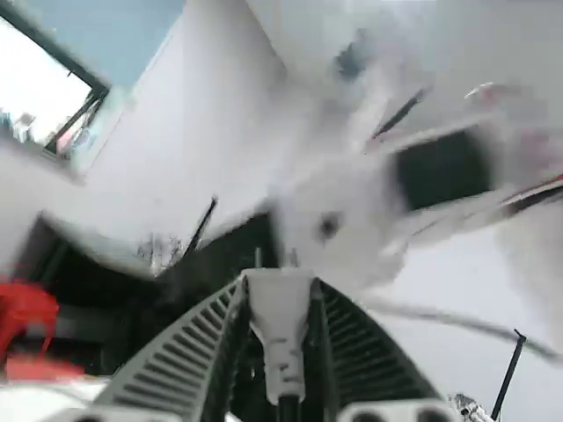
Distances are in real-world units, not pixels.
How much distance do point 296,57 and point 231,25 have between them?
1.633 feet

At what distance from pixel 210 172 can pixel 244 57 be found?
2.554 ft

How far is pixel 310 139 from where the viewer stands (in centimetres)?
286.0

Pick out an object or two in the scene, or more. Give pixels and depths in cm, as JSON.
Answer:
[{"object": "white two-prong plug", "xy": [279, 338], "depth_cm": 11.7}]

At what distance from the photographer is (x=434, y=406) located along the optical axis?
0.08 metres

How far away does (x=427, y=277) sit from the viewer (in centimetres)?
231.4

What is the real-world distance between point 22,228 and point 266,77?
1.76 m

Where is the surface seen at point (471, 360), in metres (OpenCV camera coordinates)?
(1.012, 0.796, 2.127)

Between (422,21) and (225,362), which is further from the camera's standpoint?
(422,21)

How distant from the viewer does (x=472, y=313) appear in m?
2.17

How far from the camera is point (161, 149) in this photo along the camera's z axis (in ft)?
7.55

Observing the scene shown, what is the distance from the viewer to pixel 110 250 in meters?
1.92

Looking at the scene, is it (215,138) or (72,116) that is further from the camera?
(215,138)

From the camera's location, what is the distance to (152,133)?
2.23 m

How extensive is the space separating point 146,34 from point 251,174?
1144mm

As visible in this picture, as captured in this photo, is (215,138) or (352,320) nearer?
(352,320)

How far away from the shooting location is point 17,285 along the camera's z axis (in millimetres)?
1637

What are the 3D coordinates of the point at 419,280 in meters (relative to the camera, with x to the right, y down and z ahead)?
(0.800, 0.404, 2.325)
